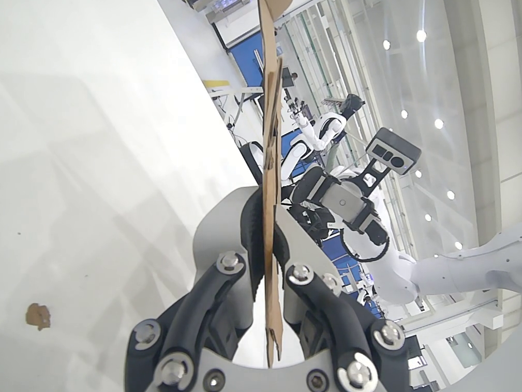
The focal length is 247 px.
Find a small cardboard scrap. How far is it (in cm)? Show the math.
Pixel: (38, 315)
Opposite edges: (37, 303), (37, 330)
Span in the image = 330 - 303 = 27 px
Real span ≈ 1.3 cm
Depth = focal length * real span / span in the image = 247 * 1.3 / 27 = 11.9 cm
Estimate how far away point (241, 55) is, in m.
4.884
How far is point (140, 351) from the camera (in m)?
0.066
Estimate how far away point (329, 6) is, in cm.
504.2
